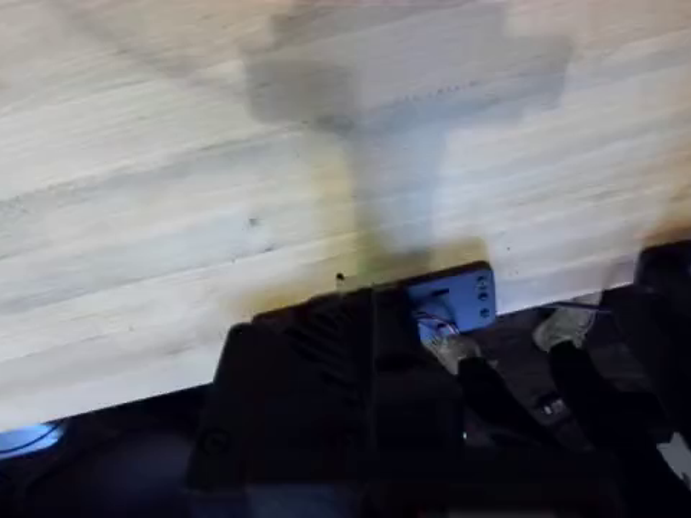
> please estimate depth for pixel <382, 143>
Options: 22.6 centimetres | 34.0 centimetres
34.0 centimetres
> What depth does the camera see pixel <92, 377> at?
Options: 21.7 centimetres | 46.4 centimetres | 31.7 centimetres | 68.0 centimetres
46.4 centimetres
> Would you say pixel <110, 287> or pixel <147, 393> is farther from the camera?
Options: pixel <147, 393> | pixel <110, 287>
pixel <147, 393>
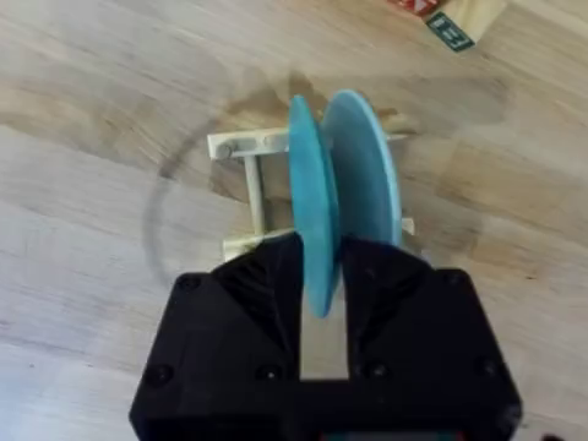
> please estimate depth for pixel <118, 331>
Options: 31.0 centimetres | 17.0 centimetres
31.0 centimetres
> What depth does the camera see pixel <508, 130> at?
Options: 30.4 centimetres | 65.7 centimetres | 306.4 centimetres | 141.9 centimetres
30.4 centimetres
